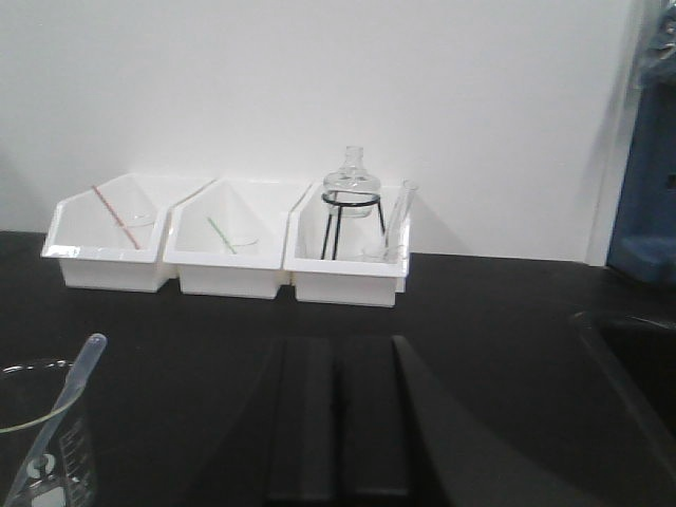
What is the depth value of the whitish dropper at <62, 402>?
(A) 13in
(B) 7in

(A)

Going by depth from the camera, is the spot at pixel <476, 208> the nearer one relative to the spot at pixel <449, 488>?
(A) Yes
(B) No

(B)

In the actual world, the whitish dropper at <62, 402> is how far from the spot at pixel <449, 488>?
(A) 9in
(B) 6in
(C) 19in
(D) 13in

(D)

please estimate depth for the spot at pixel <221, 193>
(A) 8in
(B) 17in
(C) 64in
(D) 33in

(D)

which one closer to camera, the spot at pixel <660, 111> or the spot at pixel <0, 185>?
(A) the spot at pixel <660, 111>
(B) the spot at pixel <0, 185>

(A)

Can you tell how far the spot at pixel <377, 461> is from the camera?
(A) 7in
(B) 3in

(B)

How much distance separates the camera from the spot at pixel <434, 193>?
(A) 51in
(B) 33in

(B)

